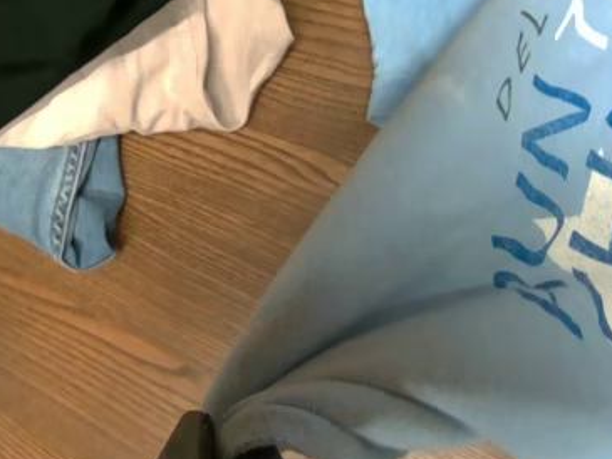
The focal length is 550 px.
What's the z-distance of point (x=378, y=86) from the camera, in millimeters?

300 mm

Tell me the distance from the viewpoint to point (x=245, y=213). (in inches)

13.2 in

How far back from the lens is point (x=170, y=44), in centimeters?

29.9 cm

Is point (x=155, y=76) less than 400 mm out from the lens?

Yes

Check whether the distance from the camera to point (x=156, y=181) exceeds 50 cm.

No

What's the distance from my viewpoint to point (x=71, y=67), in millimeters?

269 mm

